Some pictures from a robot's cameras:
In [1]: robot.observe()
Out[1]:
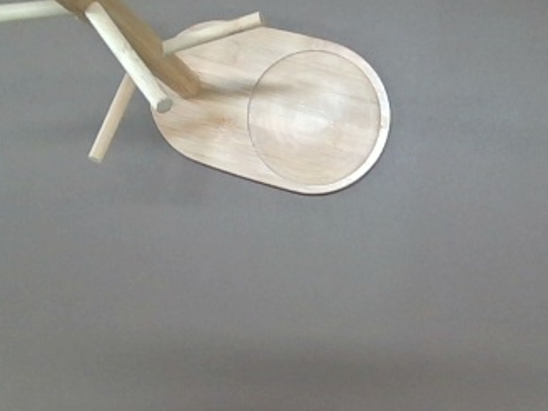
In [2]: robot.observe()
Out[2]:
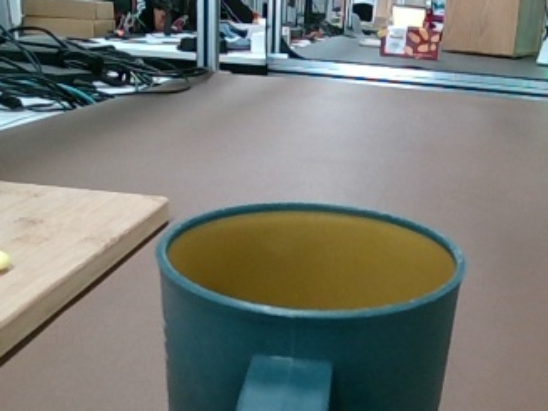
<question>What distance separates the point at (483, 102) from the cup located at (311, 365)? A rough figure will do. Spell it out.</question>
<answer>one thousand two hundred six millimetres</answer>
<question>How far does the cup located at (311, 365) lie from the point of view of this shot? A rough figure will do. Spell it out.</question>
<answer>one hundred thirty-four millimetres</answer>
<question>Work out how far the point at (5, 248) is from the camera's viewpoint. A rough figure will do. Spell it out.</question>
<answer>three hundred seventy-four millimetres</answer>
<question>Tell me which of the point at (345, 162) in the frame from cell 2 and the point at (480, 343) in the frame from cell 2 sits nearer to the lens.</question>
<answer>the point at (480, 343) in the frame from cell 2</answer>
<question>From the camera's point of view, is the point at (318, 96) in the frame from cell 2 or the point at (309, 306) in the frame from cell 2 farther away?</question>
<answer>the point at (318, 96) in the frame from cell 2</answer>
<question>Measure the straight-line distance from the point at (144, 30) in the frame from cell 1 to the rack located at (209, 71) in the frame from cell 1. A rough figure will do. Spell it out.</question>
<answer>one hundred sixty-one millimetres</answer>
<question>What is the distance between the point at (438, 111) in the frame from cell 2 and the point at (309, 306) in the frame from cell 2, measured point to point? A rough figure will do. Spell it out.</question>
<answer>nine hundred sixty-nine millimetres</answer>
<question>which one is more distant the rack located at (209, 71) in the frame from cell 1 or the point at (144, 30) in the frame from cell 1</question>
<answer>the rack located at (209, 71) in the frame from cell 1</answer>
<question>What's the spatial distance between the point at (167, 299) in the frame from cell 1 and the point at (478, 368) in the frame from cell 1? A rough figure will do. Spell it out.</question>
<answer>two hundred ninety-six millimetres</answer>
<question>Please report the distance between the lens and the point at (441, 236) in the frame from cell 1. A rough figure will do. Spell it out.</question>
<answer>five hundred eighty-three millimetres</answer>
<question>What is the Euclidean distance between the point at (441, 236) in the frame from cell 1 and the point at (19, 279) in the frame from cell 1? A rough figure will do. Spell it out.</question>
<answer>three hundred ninety-six millimetres</answer>
